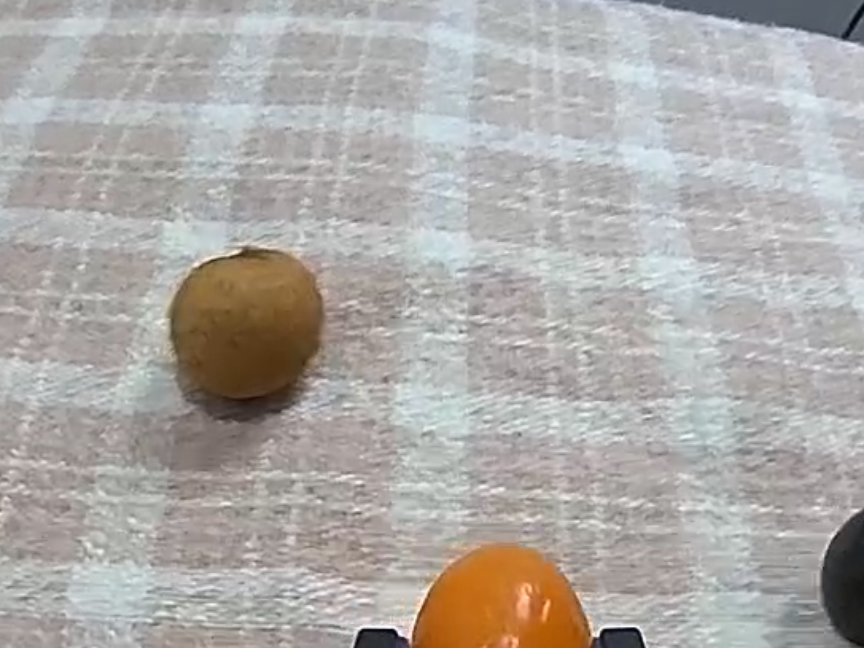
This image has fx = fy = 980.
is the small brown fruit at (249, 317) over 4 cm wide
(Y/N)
N

